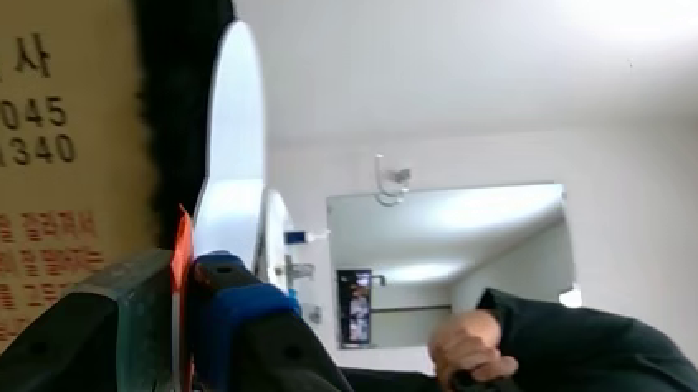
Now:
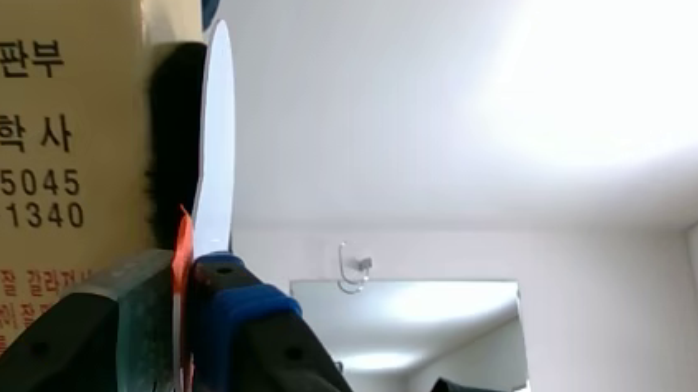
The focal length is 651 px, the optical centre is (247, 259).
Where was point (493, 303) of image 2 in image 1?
[538, 205]
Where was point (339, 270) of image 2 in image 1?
[377, 183]
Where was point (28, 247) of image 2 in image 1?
[19, 188]
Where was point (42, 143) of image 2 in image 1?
[17, 68]
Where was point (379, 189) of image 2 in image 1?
[414, 96]
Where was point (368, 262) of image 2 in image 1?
[406, 173]
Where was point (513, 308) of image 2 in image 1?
[559, 210]
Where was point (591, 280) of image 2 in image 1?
[641, 176]
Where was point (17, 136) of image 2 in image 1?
out of view
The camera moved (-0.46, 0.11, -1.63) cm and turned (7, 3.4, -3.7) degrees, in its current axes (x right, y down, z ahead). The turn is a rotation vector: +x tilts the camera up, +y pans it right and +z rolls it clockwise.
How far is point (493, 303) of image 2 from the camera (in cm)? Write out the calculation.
In image 1: (538, 205)
Lens distortion: small
Corrected for the turn = (538, 205) rotated by (-7, -3.4, 3.7) degrees = (493, 302)
Shift in y = 302 − 303 = -1 px, too small to triangulate
Depth ≈ 248.3 cm
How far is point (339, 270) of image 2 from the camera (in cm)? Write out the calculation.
In image 1: (377, 183)
Lens distortion: small
Corrected for the turn = (377, 183) rotated by (-7, -3.4, 3.7) degrees = (339, 270)
Shift in x = 339 − 339 = 0 px, too small to triangulate
Depth ≈ 246.5 cm
